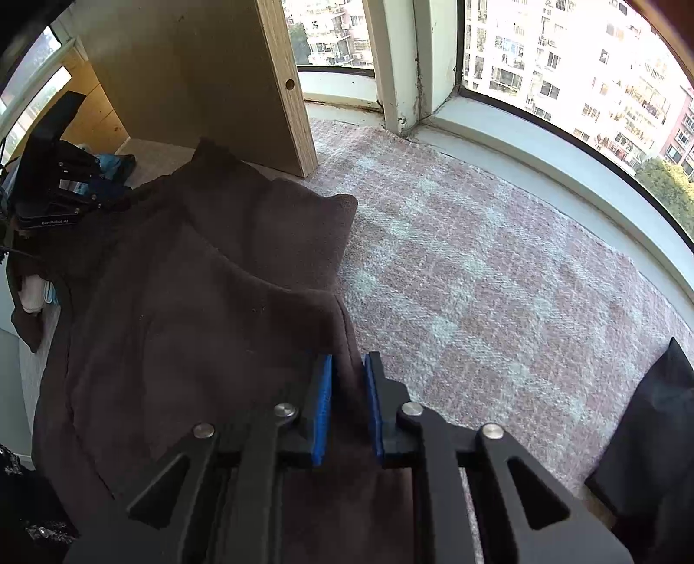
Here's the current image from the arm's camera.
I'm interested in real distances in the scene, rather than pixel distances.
The direct distance between point (x=317, y=220) and point (x=529, y=321) works out to 14 cm.
Of point (x=305, y=430) and point (x=361, y=169), the one with the larger depth is point (x=361, y=169).
Between point (x=317, y=220) and point (x=390, y=408), the one more in the foreground is point (x=390, y=408).
The 3D distance between point (x=305, y=430) and point (x=395, y=405) comes to 3 cm.
Seen from the camera, point (x=395, y=405) lies at a depth of 8 cm.
Ranking point (x=529, y=321) and point (x=362, y=96) by depth, the farther comes out as point (x=362, y=96).
